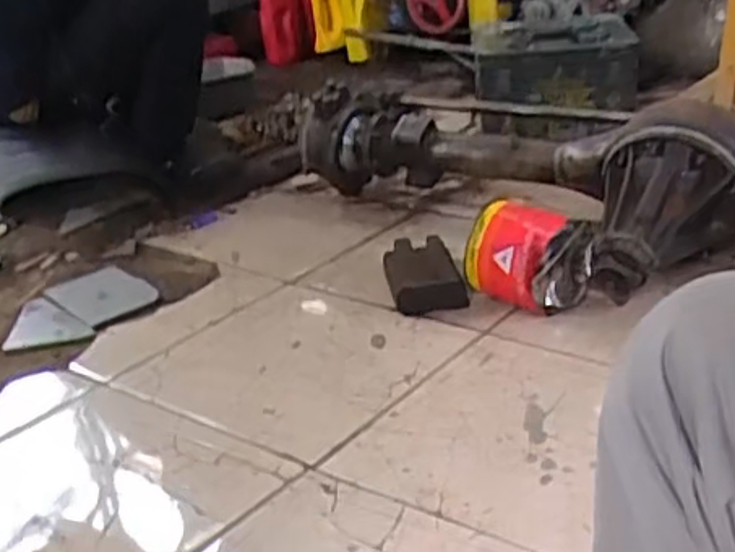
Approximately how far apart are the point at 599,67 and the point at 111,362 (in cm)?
133.8

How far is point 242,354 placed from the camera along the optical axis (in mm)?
1443

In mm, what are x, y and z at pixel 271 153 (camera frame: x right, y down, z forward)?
(-223, -281, 2266)

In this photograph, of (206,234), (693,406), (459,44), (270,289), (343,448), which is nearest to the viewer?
(693,406)

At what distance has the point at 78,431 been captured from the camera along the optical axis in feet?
4.12

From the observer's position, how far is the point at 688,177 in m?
1.45

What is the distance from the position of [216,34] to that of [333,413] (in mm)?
1666

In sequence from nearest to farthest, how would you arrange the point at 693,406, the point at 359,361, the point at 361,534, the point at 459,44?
the point at 693,406 → the point at 361,534 → the point at 359,361 → the point at 459,44

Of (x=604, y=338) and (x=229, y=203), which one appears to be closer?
(x=604, y=338)

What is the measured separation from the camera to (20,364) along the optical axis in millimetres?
1454

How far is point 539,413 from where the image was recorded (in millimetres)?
1212

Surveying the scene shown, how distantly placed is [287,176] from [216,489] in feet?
3.74

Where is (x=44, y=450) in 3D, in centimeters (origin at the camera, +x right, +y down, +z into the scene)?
(-41.5, 22.6, 120.8)

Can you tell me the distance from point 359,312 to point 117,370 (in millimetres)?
391

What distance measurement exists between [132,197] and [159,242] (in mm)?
166

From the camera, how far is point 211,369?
141.3 centimetres

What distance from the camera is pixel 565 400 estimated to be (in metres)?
1.24

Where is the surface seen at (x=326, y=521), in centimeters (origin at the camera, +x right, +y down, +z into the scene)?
(-4.7, 28.2, 104.9)

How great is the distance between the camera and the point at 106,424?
4.214ft

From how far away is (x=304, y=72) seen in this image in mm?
2916

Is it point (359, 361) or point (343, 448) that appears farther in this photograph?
point (359, 361)

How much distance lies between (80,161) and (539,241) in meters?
0.96

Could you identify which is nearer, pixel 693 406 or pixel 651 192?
pixel 693 406
